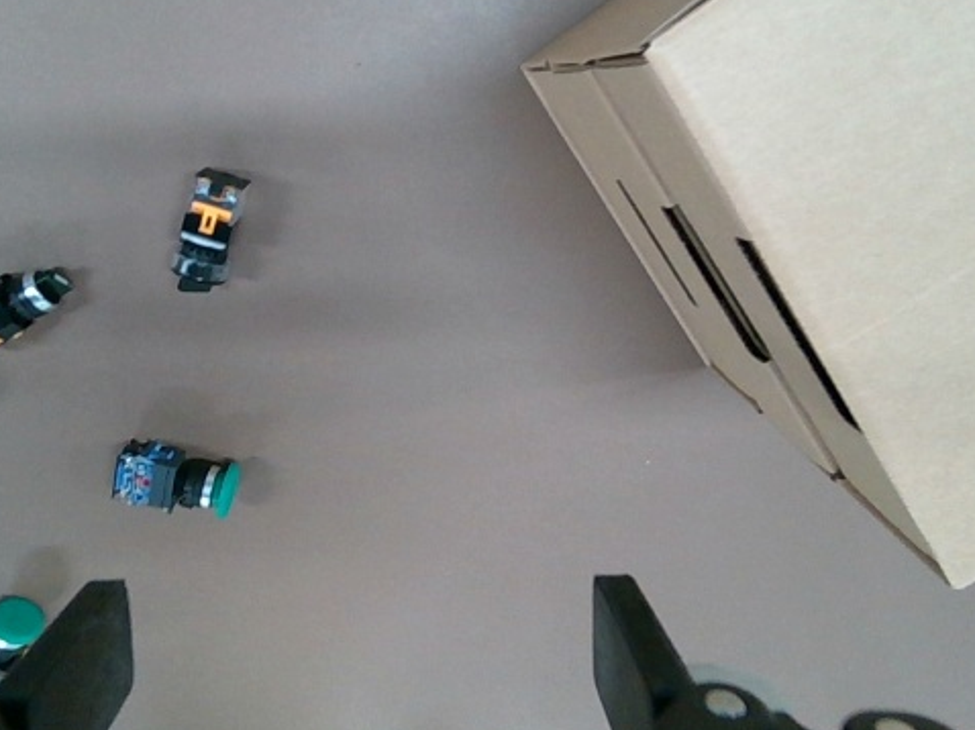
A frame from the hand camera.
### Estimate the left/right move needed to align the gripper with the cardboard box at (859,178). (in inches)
Best guess: 6 in to the right.

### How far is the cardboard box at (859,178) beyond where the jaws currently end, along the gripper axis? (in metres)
0.10 m or so.

